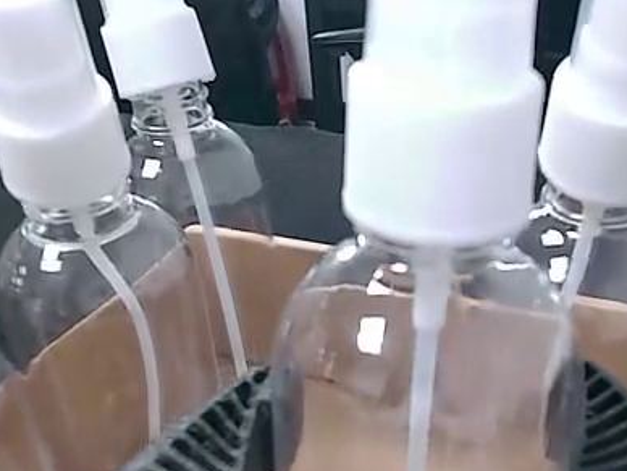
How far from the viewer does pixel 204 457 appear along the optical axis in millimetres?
103

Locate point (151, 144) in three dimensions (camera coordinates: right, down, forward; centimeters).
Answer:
(-4.3, -2.4, 20.5)

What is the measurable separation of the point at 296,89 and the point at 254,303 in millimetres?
2082

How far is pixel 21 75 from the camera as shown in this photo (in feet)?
0.434

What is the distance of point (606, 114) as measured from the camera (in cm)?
12.4

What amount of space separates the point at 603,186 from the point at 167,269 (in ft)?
0.319

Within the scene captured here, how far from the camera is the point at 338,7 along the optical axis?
1.202m

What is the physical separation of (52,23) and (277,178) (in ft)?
0.760

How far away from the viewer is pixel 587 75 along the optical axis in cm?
12.4

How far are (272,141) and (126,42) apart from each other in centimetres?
21.1

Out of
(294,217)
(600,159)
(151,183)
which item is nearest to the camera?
(600,159)

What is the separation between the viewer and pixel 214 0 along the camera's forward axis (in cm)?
90.6

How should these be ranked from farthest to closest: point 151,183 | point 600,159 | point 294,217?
point 294,217 > point 151,183 > point 600,159

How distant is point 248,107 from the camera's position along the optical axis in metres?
0.993

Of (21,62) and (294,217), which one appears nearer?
(21,62)

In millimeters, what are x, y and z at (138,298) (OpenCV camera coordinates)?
(-38, 14, 166)

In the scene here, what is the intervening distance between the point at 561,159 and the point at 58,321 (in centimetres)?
10.9

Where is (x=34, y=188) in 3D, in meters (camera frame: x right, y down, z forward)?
(-0.053, -0.009, 0.147)

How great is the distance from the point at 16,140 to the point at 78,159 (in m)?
0.011

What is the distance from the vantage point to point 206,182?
0.694 feet

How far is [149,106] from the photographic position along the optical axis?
19.9 cm

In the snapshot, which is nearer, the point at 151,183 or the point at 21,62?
the point at 21,62
